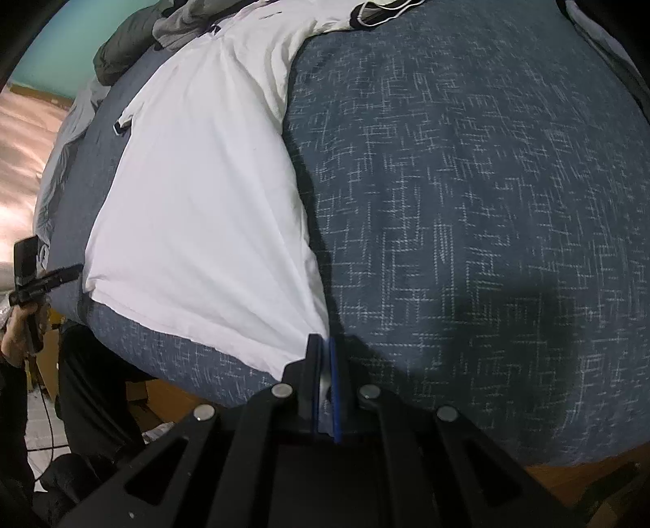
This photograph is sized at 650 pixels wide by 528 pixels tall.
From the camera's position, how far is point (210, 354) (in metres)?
0.200

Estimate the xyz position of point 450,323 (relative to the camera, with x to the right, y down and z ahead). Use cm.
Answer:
(7.1, 2.6, 12.8)

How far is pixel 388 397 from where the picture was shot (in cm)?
8.6

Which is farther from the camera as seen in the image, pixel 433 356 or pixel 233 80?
pixel 233 80

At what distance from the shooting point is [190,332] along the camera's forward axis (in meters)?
0.206

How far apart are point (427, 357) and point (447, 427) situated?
0.213 ft

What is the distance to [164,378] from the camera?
23.7 centimetres

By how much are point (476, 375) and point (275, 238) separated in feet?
0.535

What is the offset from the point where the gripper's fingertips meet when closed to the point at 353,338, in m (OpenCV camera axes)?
(0.017, 0.001, 0.021)

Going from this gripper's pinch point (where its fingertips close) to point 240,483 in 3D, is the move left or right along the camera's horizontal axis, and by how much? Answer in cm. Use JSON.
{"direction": "left", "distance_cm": 2.3}

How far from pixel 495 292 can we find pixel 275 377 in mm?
155

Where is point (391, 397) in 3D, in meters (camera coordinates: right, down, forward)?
(0.026, 0.046, 0.086)

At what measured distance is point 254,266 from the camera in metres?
0.187

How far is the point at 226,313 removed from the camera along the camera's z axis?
7.48 inches

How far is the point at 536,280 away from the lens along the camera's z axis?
0.110 metres

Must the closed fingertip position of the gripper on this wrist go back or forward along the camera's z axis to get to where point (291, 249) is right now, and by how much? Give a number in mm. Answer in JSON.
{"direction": "forward", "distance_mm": 41}

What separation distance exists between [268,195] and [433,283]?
13.9cm

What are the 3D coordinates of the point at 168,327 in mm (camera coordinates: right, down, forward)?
(-163, 51, 222)

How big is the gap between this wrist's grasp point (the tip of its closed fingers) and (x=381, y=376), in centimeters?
4.0

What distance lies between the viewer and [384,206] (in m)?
0.157

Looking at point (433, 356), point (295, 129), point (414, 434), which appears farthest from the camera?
point (295, 129)

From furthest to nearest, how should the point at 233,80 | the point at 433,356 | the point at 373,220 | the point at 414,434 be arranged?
the point at 233,80, the point at 373,220, the point at 433,356, the point at 414,434

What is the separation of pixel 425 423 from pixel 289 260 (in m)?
0.131

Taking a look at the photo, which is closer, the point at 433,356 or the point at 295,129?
the point at 433,356

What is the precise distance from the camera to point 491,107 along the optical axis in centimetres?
13.5

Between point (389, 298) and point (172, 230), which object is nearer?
point (389, 298)

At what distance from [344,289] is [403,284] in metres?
0.038
